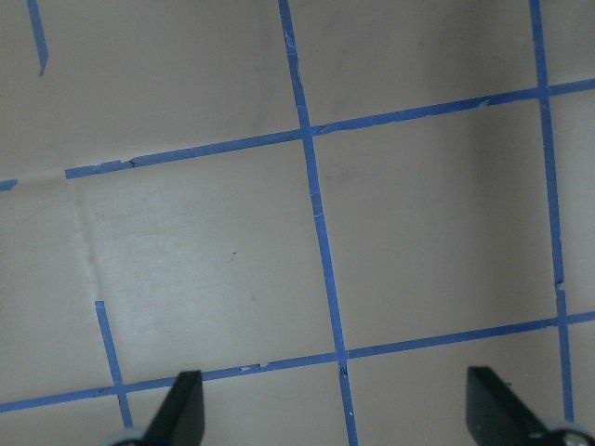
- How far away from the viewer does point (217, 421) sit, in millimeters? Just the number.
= 482
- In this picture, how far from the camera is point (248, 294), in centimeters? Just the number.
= 46.0
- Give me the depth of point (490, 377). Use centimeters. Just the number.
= 13.4
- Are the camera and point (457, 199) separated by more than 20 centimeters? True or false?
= true
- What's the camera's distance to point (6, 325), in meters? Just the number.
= 0.467
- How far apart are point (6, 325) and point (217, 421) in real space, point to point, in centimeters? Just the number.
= 25.3
